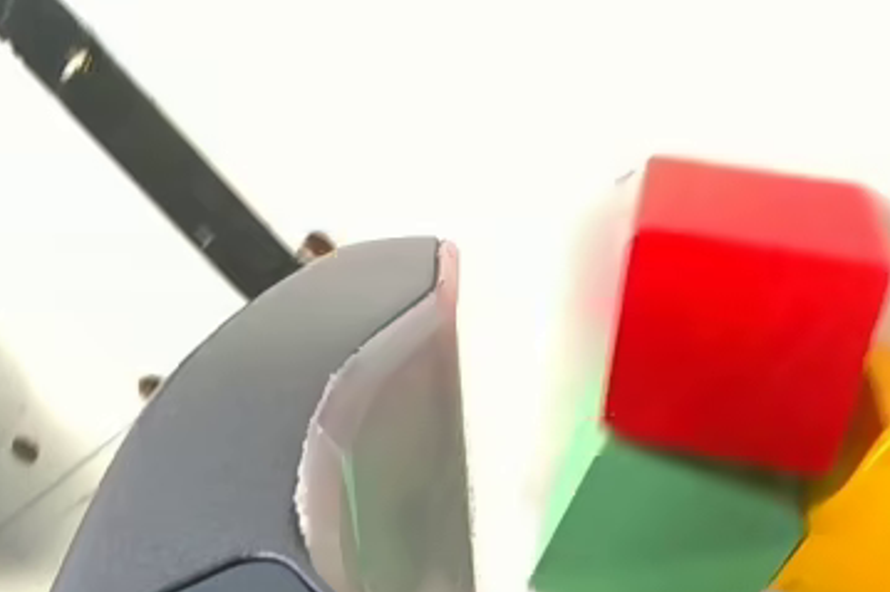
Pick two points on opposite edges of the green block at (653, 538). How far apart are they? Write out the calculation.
Real size ≈ 4.1 cm
Edge pixels: (562, 517), (779, 569)
Size in the image = √((779 − 562)² + (569 − 517)²) = 223 px
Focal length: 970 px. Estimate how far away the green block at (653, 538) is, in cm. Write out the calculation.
Distance from the camera = focal length × real size ÷ size in the image = 970 × 4.1 ÷ 223 = 17.8 cm
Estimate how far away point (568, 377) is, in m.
0.21
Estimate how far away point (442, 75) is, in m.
0.19
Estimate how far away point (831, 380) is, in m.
0.16
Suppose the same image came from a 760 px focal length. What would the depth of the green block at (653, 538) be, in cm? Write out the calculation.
Distance from the camera = focal length × real size ÷ size in the image = 760 × 4.1 ÷ 223 = 14.0 cm
